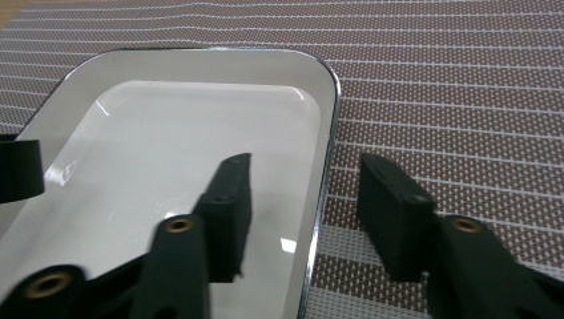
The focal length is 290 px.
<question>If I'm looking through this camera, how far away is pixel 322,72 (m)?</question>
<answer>0.127 m</answer>
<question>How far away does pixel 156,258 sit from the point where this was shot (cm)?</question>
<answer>5.8 cm</answer>
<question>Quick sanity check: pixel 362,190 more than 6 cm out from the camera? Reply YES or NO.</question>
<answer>YES</answer>
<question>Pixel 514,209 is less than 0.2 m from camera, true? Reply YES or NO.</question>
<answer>YES</answer>
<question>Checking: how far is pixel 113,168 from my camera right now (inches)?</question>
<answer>5.7 in</answer>
